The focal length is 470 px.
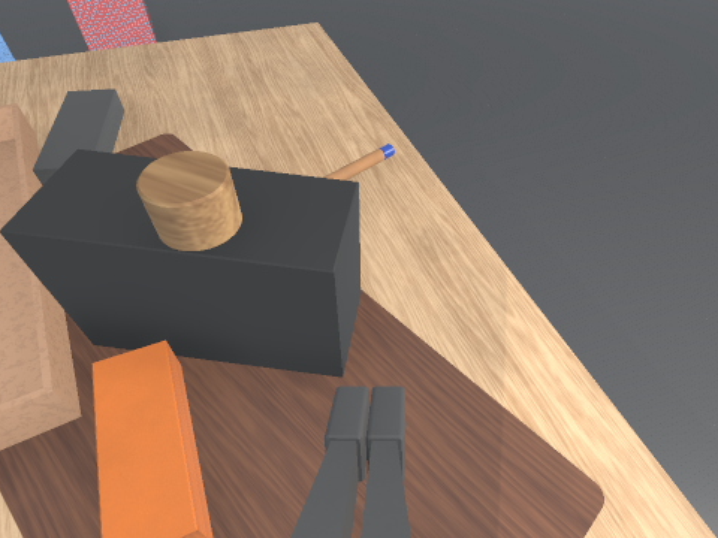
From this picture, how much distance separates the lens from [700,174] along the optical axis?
141.5 cm

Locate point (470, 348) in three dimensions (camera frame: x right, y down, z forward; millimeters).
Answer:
(69, 49, 287)

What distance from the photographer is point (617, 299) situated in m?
1.101

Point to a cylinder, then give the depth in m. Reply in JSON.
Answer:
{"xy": [190, 201], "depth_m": 0.191}

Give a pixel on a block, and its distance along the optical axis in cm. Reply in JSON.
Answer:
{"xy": [147, 449], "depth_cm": 22.3}

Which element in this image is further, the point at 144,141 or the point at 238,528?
the point at 144,141

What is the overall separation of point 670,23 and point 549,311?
2002 mm

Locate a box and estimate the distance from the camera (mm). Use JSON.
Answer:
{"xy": [205, 293], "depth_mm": 232}

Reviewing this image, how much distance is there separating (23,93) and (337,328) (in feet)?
1.432

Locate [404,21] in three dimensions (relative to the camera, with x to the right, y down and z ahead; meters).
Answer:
(0.209, -1.121, 2.129)

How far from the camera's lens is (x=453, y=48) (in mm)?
1962

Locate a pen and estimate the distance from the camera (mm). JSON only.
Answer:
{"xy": [362, 163], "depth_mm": 391}

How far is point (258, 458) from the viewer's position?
0.248 meters

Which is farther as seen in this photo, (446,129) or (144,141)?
(446,129)

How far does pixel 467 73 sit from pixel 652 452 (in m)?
1.481

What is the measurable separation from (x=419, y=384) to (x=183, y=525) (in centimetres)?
13.3

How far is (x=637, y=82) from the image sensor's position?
1.789 metres

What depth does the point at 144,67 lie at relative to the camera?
0.513 metres

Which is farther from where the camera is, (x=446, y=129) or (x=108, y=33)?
(x=108, y=33)

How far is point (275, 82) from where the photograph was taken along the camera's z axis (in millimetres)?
495

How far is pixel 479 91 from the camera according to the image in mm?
1734
